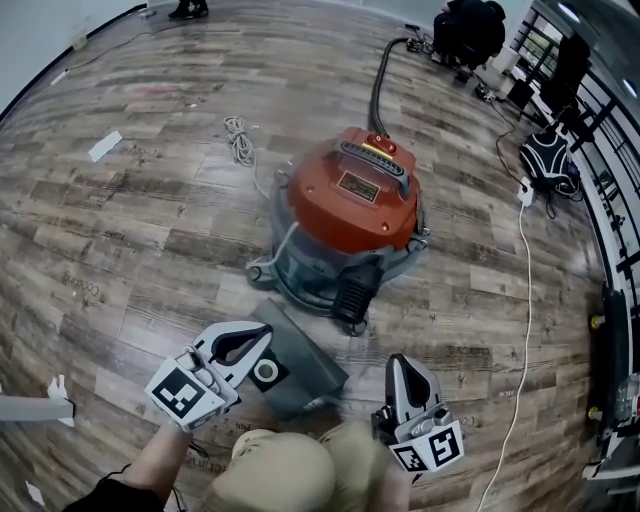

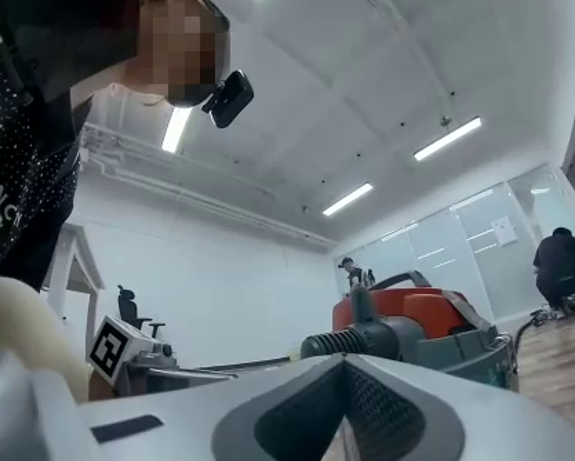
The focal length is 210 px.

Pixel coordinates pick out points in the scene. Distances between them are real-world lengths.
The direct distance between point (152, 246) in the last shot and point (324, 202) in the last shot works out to 411 cm.
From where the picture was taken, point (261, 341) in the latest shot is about 387 cm away.
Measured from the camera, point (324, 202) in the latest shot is 566 cm away.
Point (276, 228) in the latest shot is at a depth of 495 cm.
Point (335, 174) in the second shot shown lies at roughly 486 cm from the camera.
